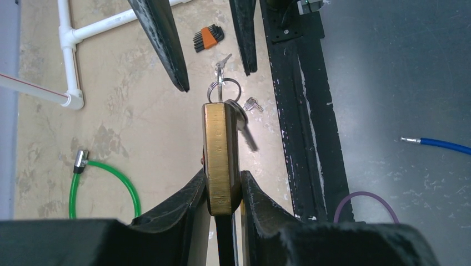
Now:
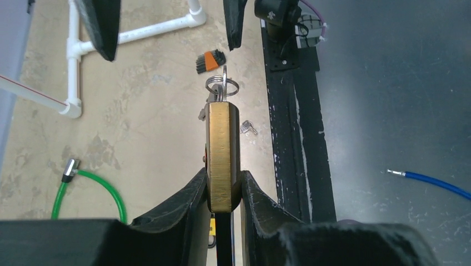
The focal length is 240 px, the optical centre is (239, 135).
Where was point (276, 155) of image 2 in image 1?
[283, 131]
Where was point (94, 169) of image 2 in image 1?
[103, 159]
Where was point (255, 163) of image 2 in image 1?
[262, 141]
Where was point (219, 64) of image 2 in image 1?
[217, 40]
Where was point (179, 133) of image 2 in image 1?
[183, 116]
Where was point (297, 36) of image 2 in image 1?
[298, 1]
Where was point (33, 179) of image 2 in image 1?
[47, 173]
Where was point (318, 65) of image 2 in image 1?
[323, 31]
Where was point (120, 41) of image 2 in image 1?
[113, 25]
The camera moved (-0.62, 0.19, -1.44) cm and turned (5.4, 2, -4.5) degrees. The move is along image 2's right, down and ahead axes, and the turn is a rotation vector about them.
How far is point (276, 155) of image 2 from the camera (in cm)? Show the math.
Same point in image 1: (283, 131)
Lens distortion: small
Without the rotation = (283, 131) rotated by (-5.4, -2, 4.5) degrees = (274, 157)
Parallax in x = 274 - 276 = -2 px, too small to triangulate
Depth by eye ~ 51.8 cm
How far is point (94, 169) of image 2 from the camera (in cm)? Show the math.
Same point in image 1: (103, 159)
Lens distortion: small
Without the rotation = (103, 159) rotated by (-5.4, -2, 4.5) degrees = (88, 171)
Parallax in x = 88 - 94 = -6 px, too small to triangulate
Depth by eye ~ 57.5 cm
